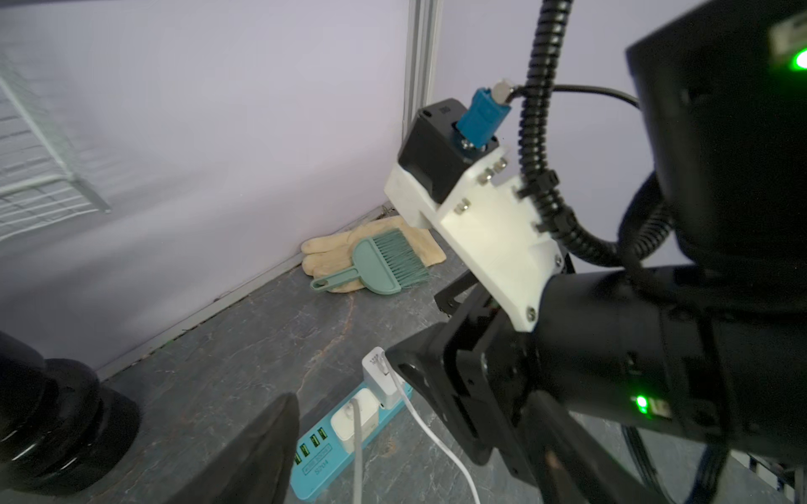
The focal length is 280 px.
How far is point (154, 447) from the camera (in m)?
0.324
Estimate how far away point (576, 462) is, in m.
0.069
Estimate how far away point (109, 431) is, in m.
0.297
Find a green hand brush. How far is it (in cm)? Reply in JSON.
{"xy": [388, 266], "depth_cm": 50.7}
